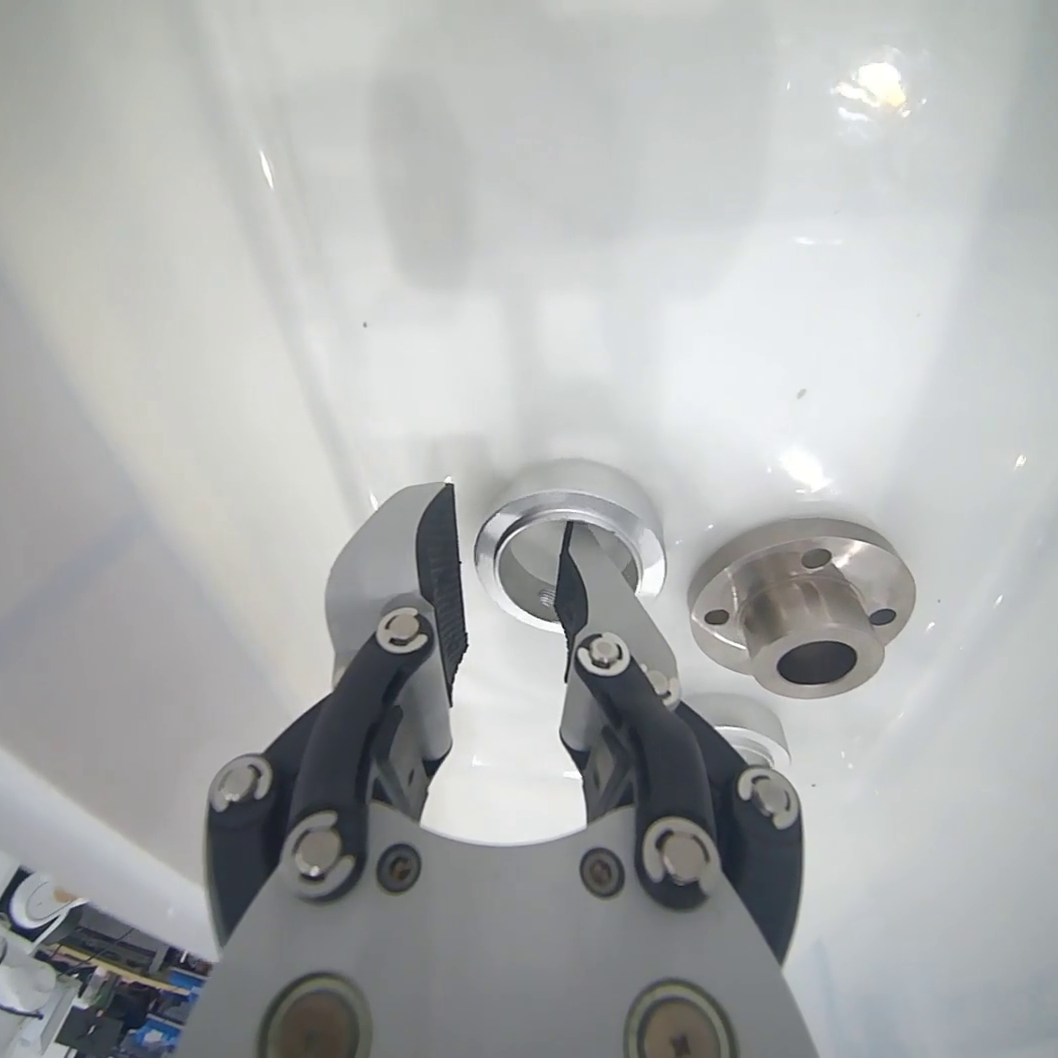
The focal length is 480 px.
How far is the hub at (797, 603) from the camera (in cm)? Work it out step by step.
Real size ≈ 4.5 cm
Opposite edges: (757, 681), (842, 520)
Size in the image = √((842 - 757)² + (681 - 520)²) = 182 px
Distance = focal length · real size / size in the image = 480 · 4.5 / 182 = 11.9 cm
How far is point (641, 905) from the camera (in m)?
0.055
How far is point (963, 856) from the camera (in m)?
0.224
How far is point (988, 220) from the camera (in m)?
0.076
